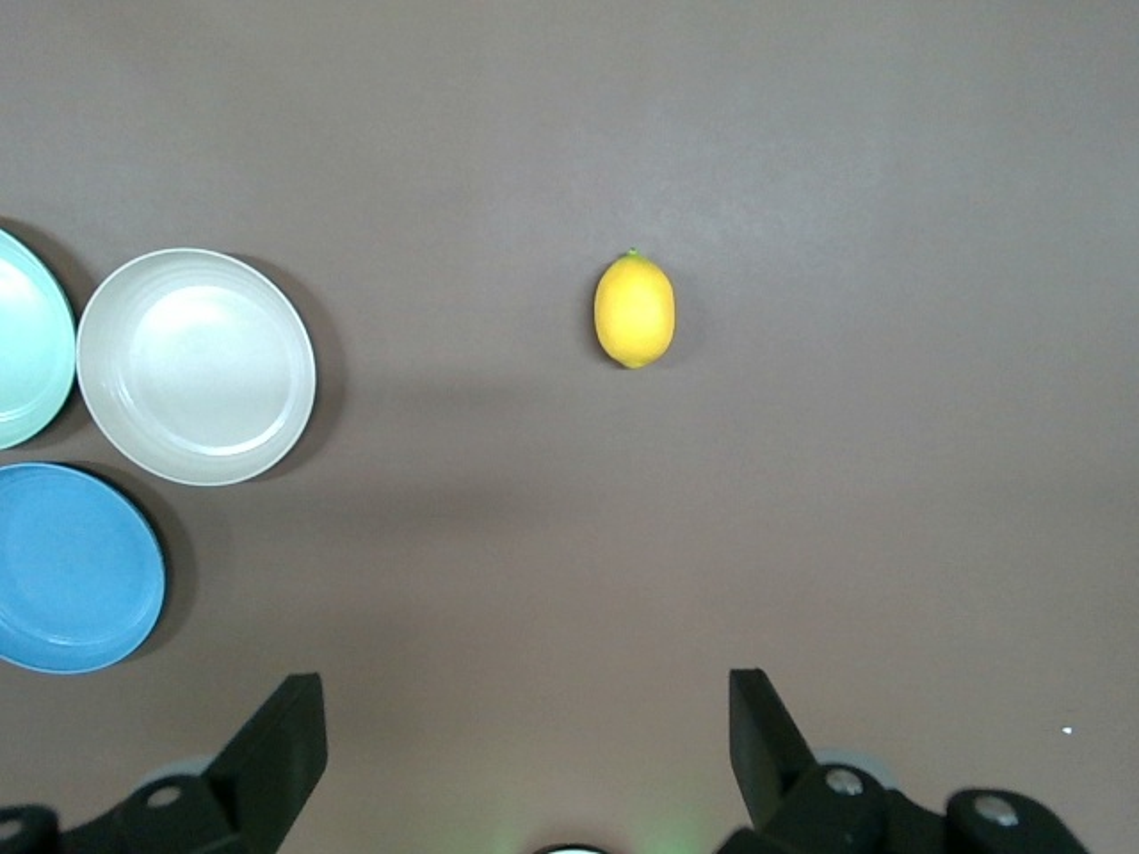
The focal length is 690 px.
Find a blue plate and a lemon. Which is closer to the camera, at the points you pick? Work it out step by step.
Blue plate: pixel (80, 555), depth ≈ 61.5 cm
Lemon: pixel (634, 310), depth ≈ 53.1 cm
Comparison: 53.1 < 61.5
Answer: lemon
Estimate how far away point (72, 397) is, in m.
0.60
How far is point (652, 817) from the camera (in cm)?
67.7
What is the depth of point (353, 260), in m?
0.57
